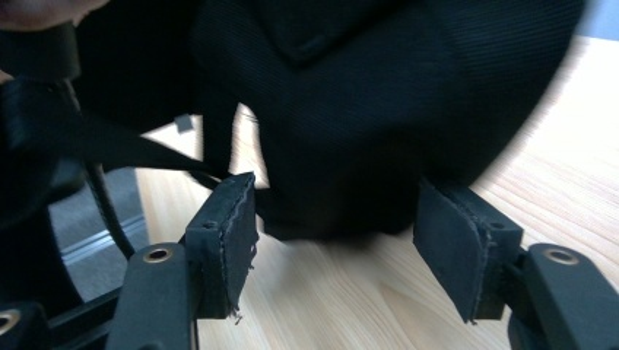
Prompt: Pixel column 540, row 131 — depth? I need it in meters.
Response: 0.29 m

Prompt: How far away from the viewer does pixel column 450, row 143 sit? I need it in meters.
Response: 0.11 m

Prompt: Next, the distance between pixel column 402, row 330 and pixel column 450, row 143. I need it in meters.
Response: 0.12 m

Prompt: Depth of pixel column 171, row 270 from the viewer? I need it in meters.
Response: 0.06 m

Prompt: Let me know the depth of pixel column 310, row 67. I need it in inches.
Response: 4 in

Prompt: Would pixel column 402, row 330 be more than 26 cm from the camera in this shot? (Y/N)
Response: N

